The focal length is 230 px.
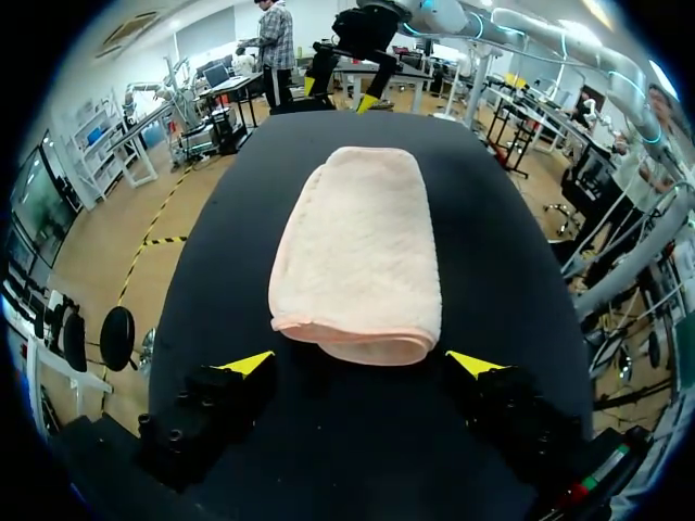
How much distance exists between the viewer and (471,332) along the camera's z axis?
0.819ft

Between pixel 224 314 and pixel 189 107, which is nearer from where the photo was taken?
pixel 224 314

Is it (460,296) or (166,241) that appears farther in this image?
(166,241)

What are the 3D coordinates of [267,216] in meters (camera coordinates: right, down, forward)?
(-0.141, -0.083, 0.343)

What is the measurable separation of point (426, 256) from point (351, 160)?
8.72 inches

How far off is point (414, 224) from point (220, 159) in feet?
7.238

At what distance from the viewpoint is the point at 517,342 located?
0.787ft

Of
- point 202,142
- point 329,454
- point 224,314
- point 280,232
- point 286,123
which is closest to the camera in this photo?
point 329,454

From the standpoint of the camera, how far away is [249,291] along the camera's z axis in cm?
27.2

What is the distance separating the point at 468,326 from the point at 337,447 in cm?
20.6

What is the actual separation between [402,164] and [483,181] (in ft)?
0.716

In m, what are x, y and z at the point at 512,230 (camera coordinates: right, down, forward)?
(0.285, -0.069, 0.348)

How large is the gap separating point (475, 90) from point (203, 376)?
2.841 metres

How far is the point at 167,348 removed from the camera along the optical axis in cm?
21.8

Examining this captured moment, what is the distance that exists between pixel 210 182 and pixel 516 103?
106.19 inches

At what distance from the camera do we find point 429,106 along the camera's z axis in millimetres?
2599

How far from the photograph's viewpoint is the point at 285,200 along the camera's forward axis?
0.364m

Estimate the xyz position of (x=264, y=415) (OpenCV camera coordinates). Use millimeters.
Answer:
(-96, 154, 191)

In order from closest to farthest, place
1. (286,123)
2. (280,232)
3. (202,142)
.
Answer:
(280,232) → (286,123) → (202,142)

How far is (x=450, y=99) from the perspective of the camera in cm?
218.9

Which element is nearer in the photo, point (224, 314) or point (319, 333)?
point (319, 333)

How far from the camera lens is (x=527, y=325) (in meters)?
0.253

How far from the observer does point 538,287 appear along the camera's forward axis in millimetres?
286
